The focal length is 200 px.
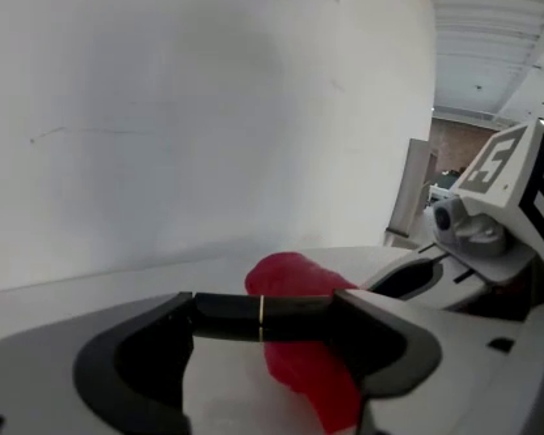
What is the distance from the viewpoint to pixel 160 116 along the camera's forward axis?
0.196 meters

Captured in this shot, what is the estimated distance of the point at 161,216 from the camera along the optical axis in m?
0.247

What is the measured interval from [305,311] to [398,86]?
37.81 inches

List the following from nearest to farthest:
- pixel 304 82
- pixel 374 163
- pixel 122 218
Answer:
pixel 122 218 → pixel 304 82 → pixel 374 163

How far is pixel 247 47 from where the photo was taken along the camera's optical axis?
8.94 inches

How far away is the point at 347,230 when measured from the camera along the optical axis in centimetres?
71.8

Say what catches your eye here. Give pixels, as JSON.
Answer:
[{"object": "cloth", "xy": [314, 382]}]

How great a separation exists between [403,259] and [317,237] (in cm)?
41.0

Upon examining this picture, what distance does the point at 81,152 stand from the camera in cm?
15.2

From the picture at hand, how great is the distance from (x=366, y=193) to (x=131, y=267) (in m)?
0.770

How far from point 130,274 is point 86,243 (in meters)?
0.073

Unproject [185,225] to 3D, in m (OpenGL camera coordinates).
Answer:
(-0.128, -0.013, -0.277)

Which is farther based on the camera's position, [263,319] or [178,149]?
[178,149]

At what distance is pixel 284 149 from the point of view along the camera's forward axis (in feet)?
1.162

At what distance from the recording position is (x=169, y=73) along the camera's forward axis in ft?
0.592

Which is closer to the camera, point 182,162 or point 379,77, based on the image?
point 182,162

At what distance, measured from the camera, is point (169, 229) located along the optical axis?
0.261 metres

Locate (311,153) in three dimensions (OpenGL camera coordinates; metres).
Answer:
(0.088, 0.139, -0.413)
